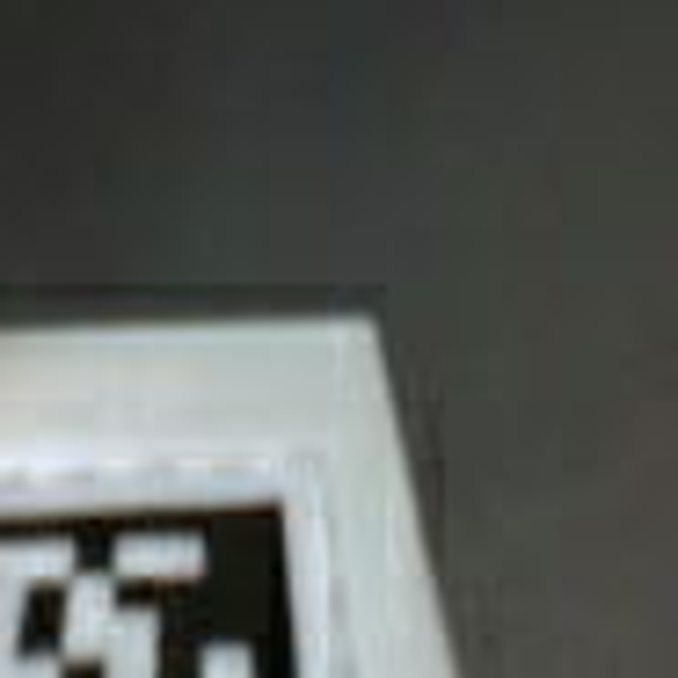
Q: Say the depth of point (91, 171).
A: 15.7 centimetres
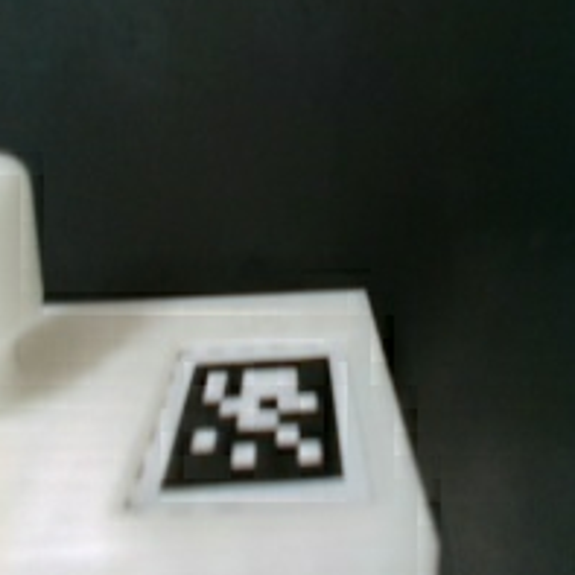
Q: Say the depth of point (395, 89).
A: 8.7 centimetres
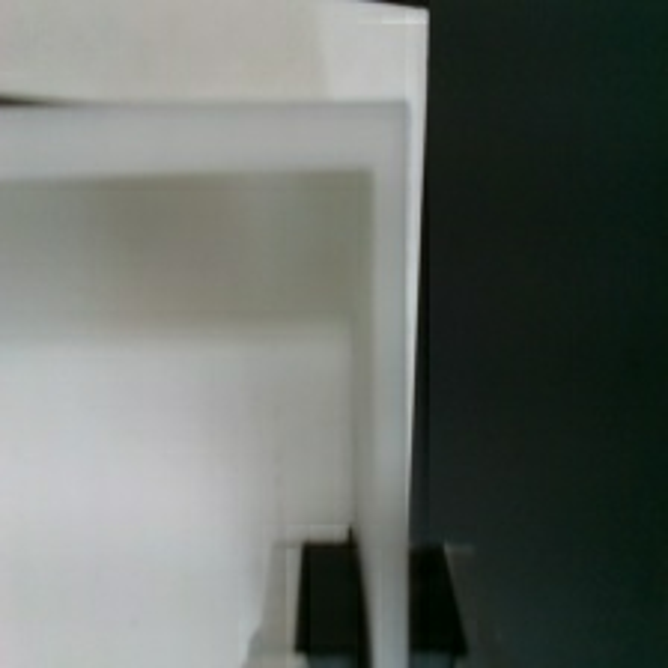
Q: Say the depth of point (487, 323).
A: 18.2 centimetres
